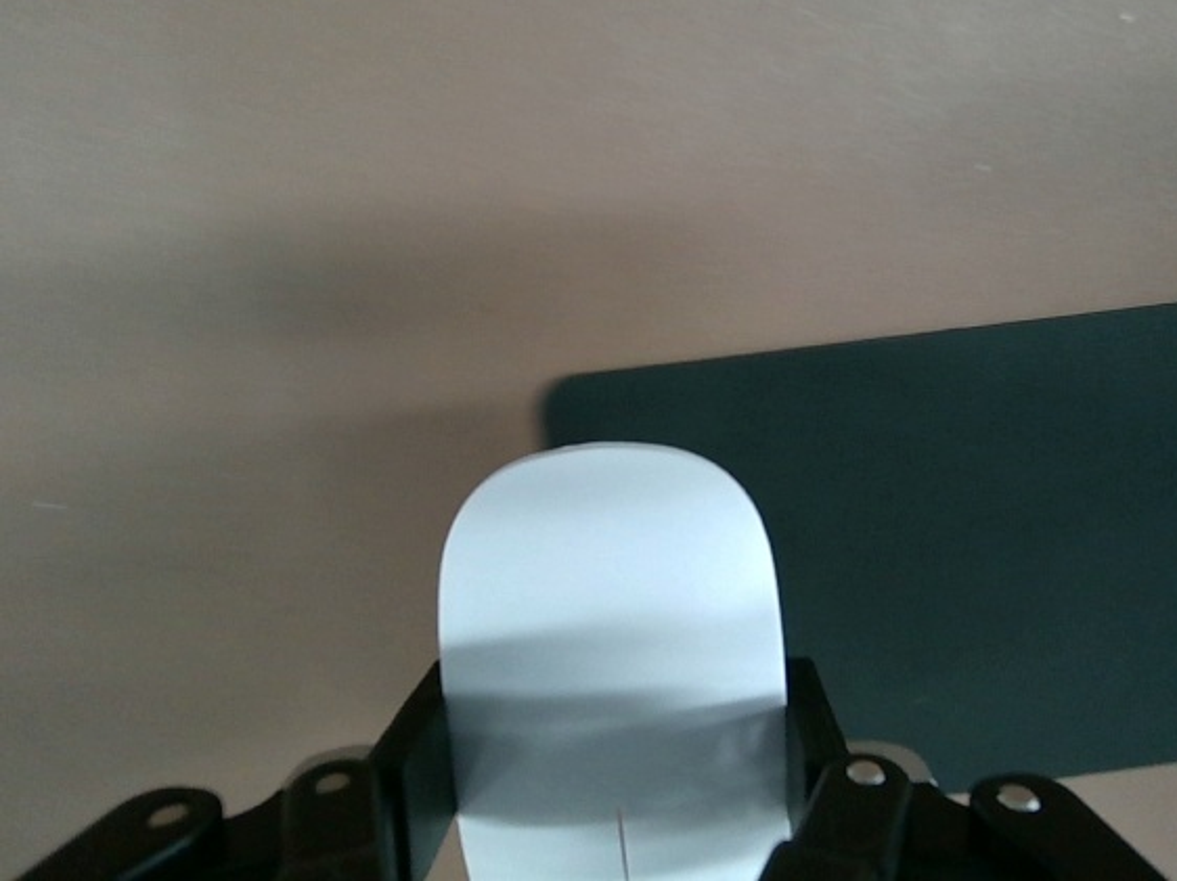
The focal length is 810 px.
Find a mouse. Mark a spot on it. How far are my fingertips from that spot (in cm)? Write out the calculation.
Where the fingertips would meet: at (625, 694), depth ≈ 16.4 cm
Mouse: at (612, 651), depth ≈ 14.4 cm
Forward = object depth - fingertip depth = 14.4 - 16.4 = -2.0 cm
Right of the fingertips ≈ -0.1 cm
Down from the fingertips ≈ -1.5 cm
Distance = sqrt(forward^2 + right^2 + down^2) = sqrt((-2.0)^2 + (-0.1)^2 + (-1.5)^2) = 2.5 cm
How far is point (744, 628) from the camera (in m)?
0.145
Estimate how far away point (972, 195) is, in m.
0.215
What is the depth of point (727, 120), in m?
0.205
